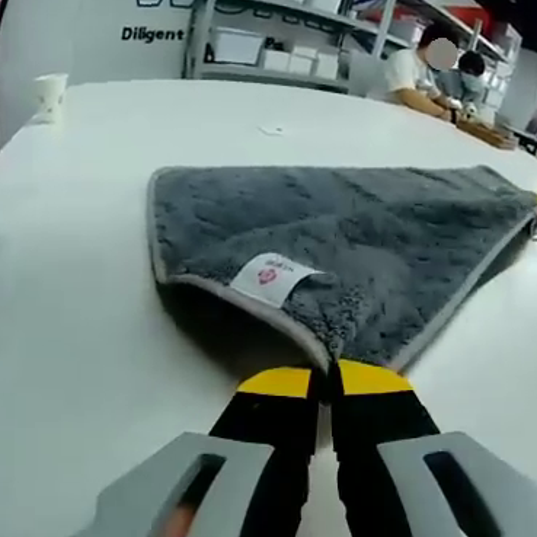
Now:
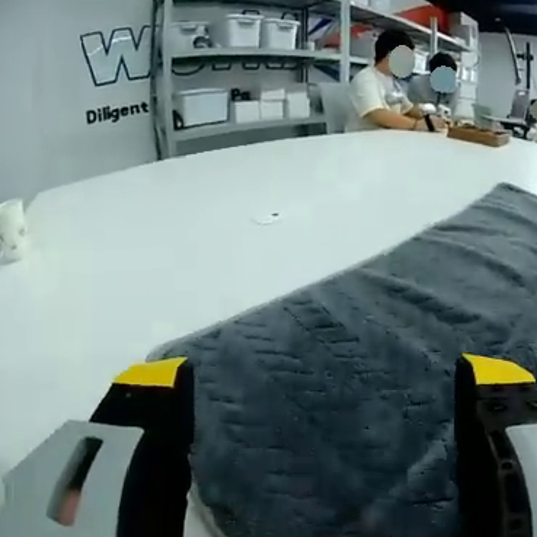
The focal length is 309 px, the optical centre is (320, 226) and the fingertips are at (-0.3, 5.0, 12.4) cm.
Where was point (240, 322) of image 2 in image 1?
[230, 170]
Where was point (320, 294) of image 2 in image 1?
[296, 172]
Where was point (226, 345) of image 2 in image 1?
[215, 176]
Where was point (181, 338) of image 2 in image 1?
[181, 170]
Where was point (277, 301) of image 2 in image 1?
[261, 167]
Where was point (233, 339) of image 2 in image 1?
[221, 175]
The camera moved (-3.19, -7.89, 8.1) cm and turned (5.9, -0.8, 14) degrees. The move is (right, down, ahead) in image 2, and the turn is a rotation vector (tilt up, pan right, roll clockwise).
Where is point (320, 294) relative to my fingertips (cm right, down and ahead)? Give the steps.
Match in image 1: (296, 172)
Lens distortion: small
Without the rotation = (296, 172) rotated by (-5.9, 0.8, -14) degrees = (292, 211)
Disparity in y = 211 - 294 = -83 px
Pixels from centre = 211 - 226 = -15 px
Depth = (focal length * move down - pixels from centre * move ahead) / disparity = (309 * (-7.89) - (-15) * 8.1) / (-83) = (-2438.01 - (-121.5)) / (-83) = -2316.51 / (-83) = 27.9 cm
Right of the camera = (x - centre x) * depth / focal length = (320 - 320) * 27.9 / 309 = 0.0 cm
Down from the camera = (y - centre y) * depth / focal length = (294 - 226) * 27.9 / 309 = 6.1 cm
From the fingertips = (right, down, depth) - fingertips = (0.0, 6.1, 27.9) - (-0.3, 5.0, 12.4) = (0.3, 1.1, 15.5) cm
Is that point where the fingertips would close? no
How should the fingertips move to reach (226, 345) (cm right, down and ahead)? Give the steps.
Match in image 1: (215, 176)
Lens distortion: too large to triangulate
Estimated depth ≈ 21.1 cm
Right of the camera ≈ -7.0 cm
Down from the camera ≈ 8.9 cm
From the fingertips = (right, down, depth) - fingertips = (-7.0, 8.9, 21.1) - (-0.3, 5.0, 12.4) = (-6.7, 3.9, 8.7) cm
Is that point where the fingertips would close? no
